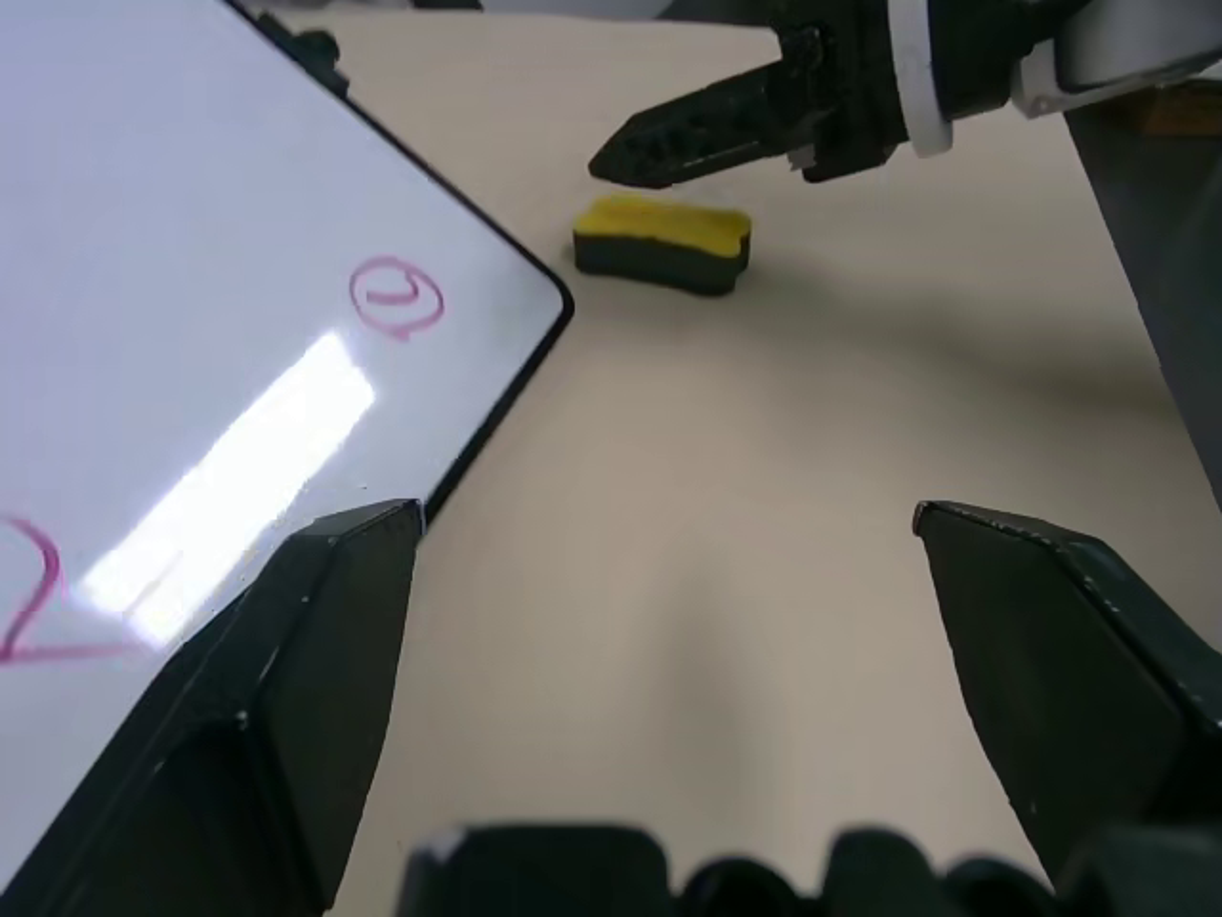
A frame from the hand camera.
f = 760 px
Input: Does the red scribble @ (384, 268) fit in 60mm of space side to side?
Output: yes
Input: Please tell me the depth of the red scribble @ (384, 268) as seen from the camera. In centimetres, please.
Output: Roughly 21.7cm from the viewpoint.
